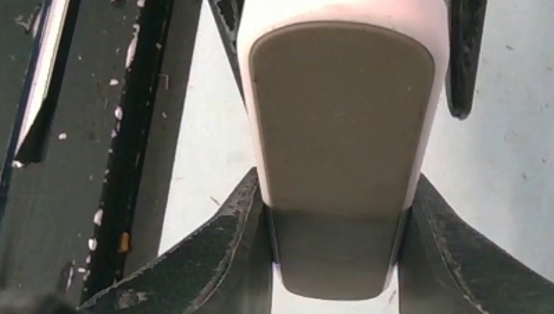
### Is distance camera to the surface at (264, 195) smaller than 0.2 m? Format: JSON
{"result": true}

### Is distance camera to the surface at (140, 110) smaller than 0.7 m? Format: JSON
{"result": true}

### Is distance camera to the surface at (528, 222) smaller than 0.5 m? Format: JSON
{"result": true}

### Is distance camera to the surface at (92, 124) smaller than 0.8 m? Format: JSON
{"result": true}

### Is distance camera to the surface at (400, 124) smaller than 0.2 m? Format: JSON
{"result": true}

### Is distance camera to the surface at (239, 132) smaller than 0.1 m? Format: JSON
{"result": false}

